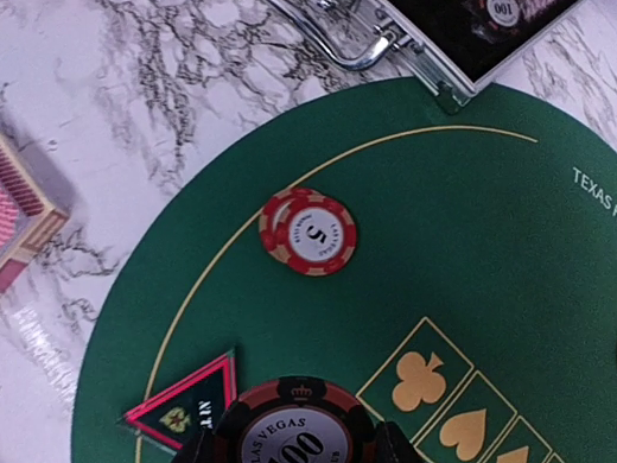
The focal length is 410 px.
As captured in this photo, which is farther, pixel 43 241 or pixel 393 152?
pixel 393 152

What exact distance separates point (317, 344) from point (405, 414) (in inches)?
2.40

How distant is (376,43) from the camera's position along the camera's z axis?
0.691 feet

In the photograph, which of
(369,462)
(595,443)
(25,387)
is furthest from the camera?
(595,443)

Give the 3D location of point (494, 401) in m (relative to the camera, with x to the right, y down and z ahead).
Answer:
(0.106, 0.096, 0.202)

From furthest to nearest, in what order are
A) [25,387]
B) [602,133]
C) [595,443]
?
[602,133] → [595,443] → [25,387]

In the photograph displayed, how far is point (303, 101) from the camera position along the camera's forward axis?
0.724 ft

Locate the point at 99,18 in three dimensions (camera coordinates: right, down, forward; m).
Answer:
(-0.133, -0.138, 0.214)

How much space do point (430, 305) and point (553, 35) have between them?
0.25 m

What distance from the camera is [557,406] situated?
0.682 ft

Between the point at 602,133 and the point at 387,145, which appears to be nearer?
the point at 387,145

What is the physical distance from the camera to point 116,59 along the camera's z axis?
0.689ft

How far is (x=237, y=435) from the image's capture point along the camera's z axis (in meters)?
0.08

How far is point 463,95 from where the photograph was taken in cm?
21.0

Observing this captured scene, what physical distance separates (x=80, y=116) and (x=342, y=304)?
0.582ft

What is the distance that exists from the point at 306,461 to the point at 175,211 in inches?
5.70

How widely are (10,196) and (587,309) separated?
34.0cm

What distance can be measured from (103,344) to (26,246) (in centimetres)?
6.4

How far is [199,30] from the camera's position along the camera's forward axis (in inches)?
8.71

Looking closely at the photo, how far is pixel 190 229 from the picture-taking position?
0.20 meters

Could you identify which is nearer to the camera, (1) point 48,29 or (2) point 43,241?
(2) point 43,241

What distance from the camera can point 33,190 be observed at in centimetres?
17.0

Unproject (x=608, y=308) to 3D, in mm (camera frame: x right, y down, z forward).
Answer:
(207, 51, 227)
